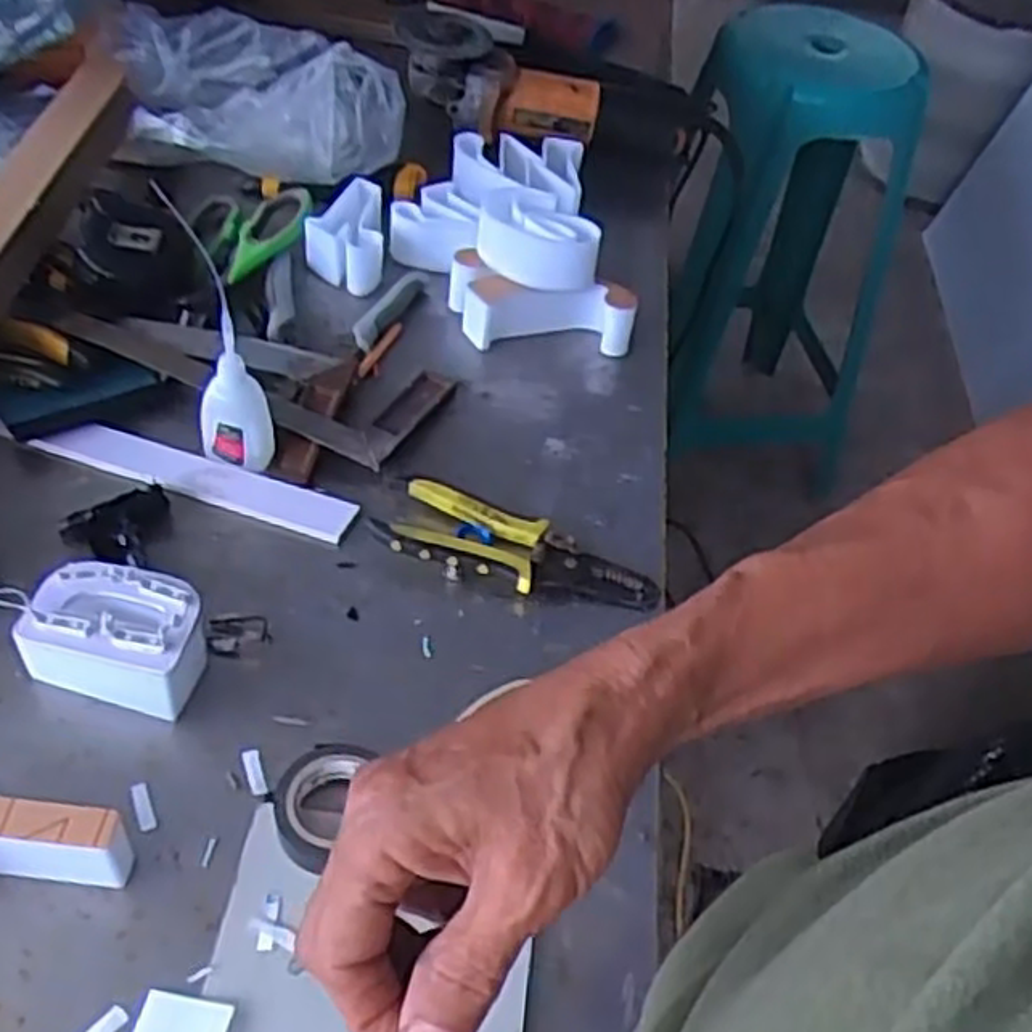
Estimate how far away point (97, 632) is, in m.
0.52
